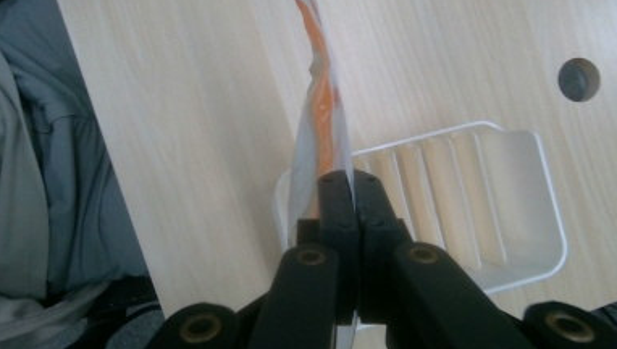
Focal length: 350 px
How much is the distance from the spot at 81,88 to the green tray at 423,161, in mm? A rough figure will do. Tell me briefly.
There isn't a green tray in this view.
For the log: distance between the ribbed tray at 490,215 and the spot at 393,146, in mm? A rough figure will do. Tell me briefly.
Around 113 mm.
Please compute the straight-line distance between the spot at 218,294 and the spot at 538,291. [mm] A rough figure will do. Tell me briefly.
They're about 348 mm apart.
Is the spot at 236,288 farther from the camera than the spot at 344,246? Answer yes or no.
yes
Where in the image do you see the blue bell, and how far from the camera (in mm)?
This photo doesn't show any blue bell.
